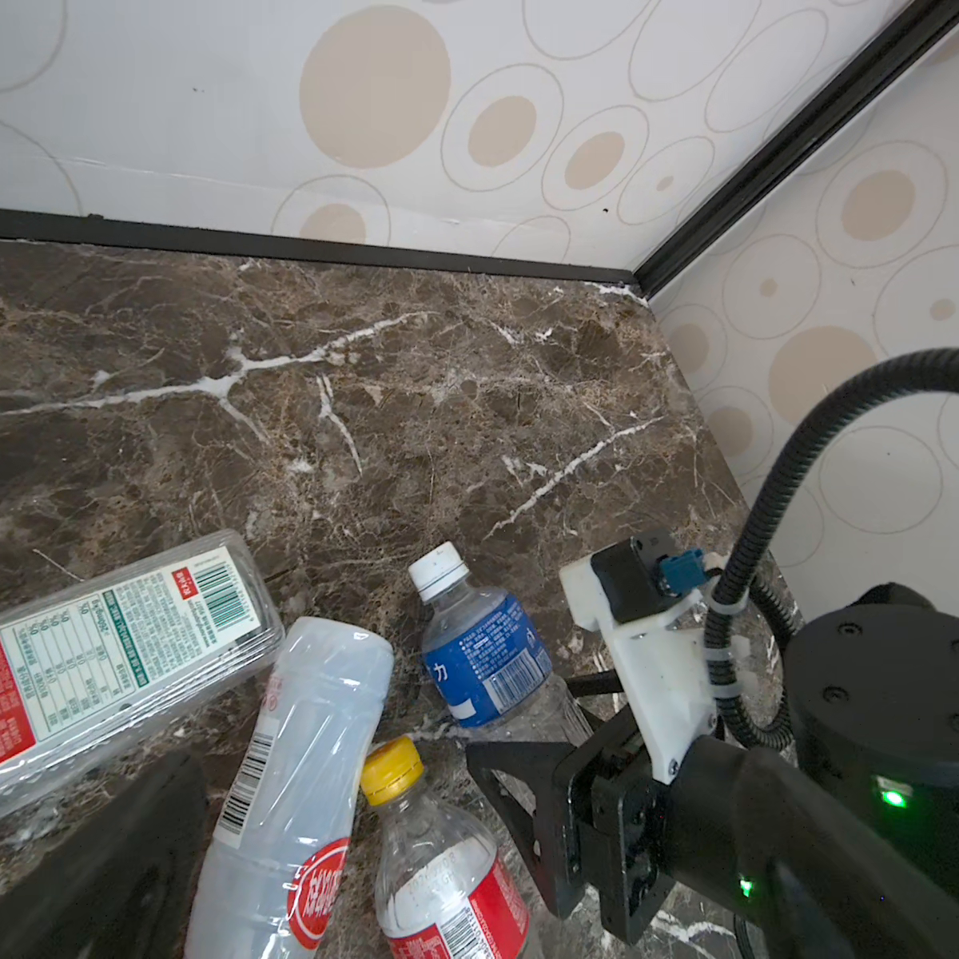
In the wrist view, the vertical jog that puts the tool tip in line with the bottle at pixel <273, 867> is 13.3 cm down.
Measured along the approach axis, the fingertips are short of the bottle at pixel <273, 867> by 6.1 cm.
The arm's lateral step to align the jaws with the bottle at pixel <273, 867> is 7.5 cm to the left.
